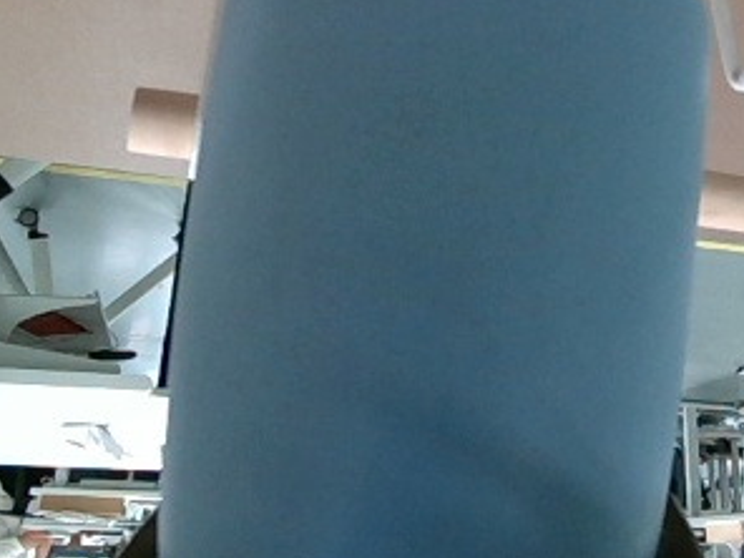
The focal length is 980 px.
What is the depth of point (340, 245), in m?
0.10
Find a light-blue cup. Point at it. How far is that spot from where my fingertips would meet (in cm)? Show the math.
Where the fingertips would meet: at (421, 527), depth ~ 16.4 cm
Light-blue cup: at (438, 260), depth ~ 10.3 cm
Ahead = object depth - fingertip depth = 10.3 - 16.4 = -6.1 cm
Right of the fingertips ~ 0.6 cm
Down from the fingertips ~ -5.2 cm
Total distance = sqrt(ahead**2 + right**2 + down**2) = sqrt((-6.1)**2 + 0.6**2 + (-5.2)**2) = 8.0 cm
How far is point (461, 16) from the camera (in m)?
0.10
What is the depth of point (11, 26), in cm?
49.9
